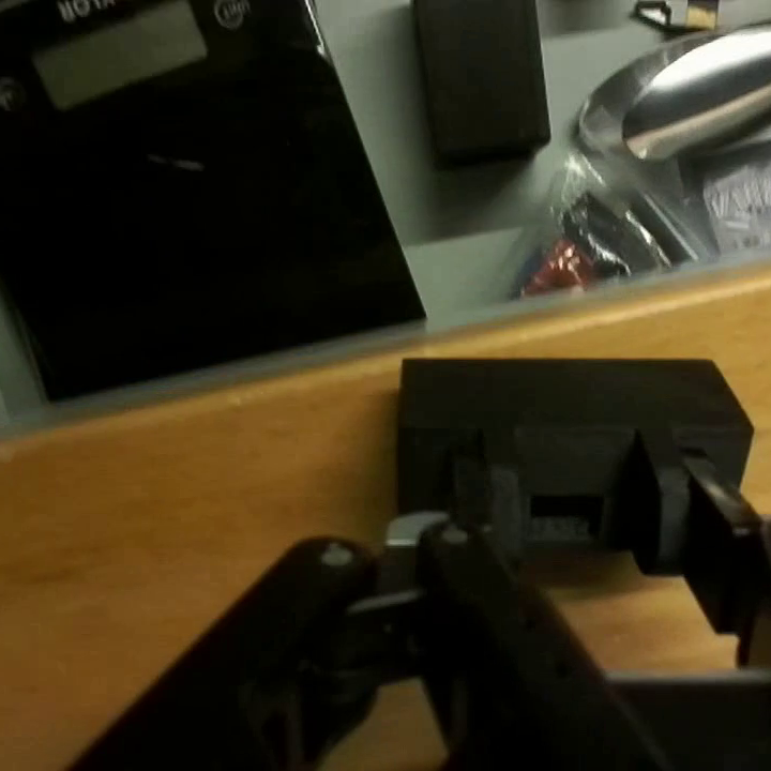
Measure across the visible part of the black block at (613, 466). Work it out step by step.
Real size ≈ 7.4 cm
Opposite edges: (396, 466), (745, 466)
Apparent size = 745 - 396 = 349 px
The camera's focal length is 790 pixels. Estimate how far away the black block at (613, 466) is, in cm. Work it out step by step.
Distance = focal length * real size / apparent size = 790 * 7.4 / 349 = 16.8 cm
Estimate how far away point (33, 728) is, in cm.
22.4
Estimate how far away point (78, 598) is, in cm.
21.7
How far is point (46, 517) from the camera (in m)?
0.213
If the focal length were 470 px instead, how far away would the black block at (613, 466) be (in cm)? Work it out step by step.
Distance = focal length * real size / apparent size = 470 * 7.4 / 349 = 10.0 cm
